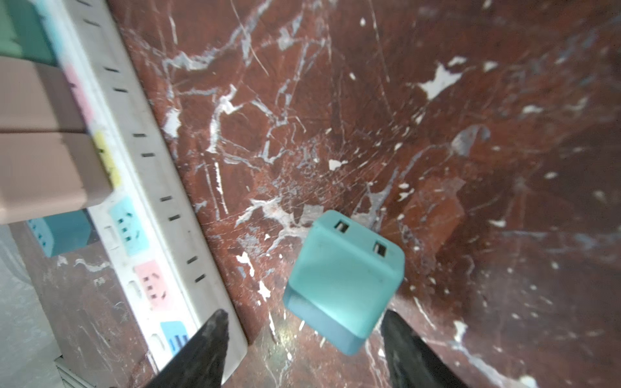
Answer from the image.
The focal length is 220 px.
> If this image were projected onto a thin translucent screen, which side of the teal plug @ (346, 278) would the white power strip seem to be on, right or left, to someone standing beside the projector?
left
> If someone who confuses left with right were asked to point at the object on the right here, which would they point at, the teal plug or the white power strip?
the white power strip
